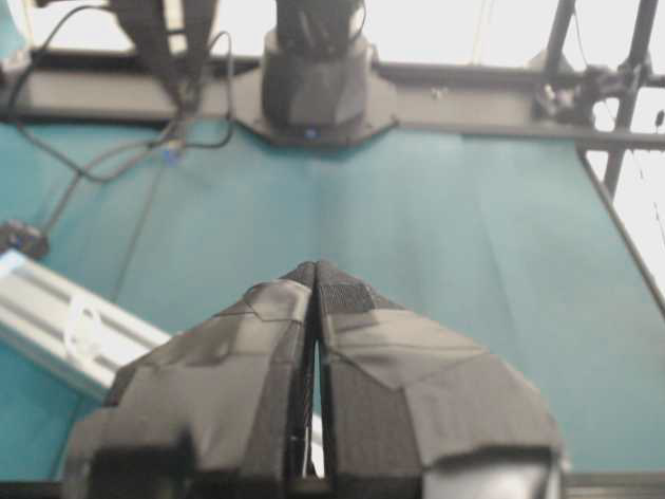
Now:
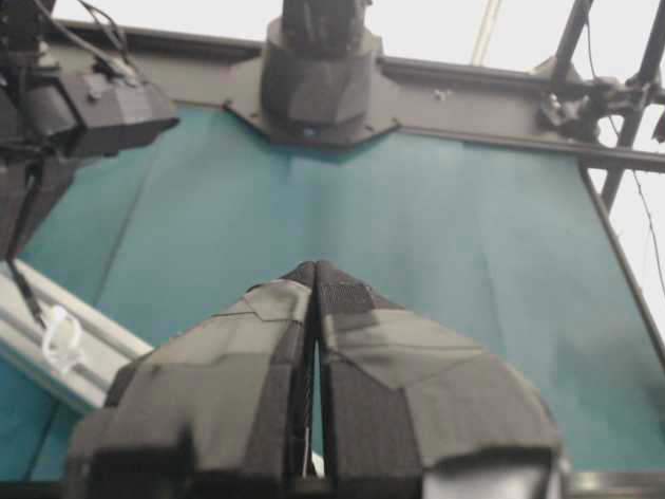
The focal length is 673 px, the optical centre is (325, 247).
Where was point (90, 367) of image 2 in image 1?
[112, 358]
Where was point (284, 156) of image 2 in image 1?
[287, 158]
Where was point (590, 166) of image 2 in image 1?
[589, 149]
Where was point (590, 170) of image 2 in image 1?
[589, 154]
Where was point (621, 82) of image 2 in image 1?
[612, 68]
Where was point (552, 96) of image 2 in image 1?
[547, 87]
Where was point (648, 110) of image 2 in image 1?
[641, 93]
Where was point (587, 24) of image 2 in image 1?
[574, 15]
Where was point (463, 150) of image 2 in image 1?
[463, 143]
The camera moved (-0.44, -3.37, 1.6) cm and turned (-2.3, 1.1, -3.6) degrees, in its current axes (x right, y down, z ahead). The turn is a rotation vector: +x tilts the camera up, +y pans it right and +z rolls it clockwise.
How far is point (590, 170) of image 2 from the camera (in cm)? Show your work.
Same point in image 1: (589, 154)
Lens distortion: small
Without the rotation = (589, 154) rotated by (2.3, -1.1, 3.6) degrees = (582, 143)
Shift in y = 143 - 170 = -27 px
Pixels from centre = 143 - 247 = -104 px
Depth = (focal length * move down - pixels from centre * move ahead) / shift = (673 * (-3.37) - (-104) * 1.6) / (-27) = (-2268.01 - (-166.4)) / (-27) = -2101.61 / (-27) = 77.8 cm
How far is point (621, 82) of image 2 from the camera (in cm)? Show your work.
Same point in image 1: (612, 68)
Lens distortion: small
Without the rotation = (612, 68) rotated by (2.3, -1.1, 3.6) degrees = (611, 58)
Shift in y = 58 - 82 = -24 px
Pixels from centre = 58 - 247 = -189 px
Depth = (focal length * move down - pixels from centre * move ahead) / shift = (673 * (-3.37) - (-189) * 1.6) / (-24) = (-2268.01 - (-302.4)) / (-24) = -1965.61 / (-24) = 81.9 cm
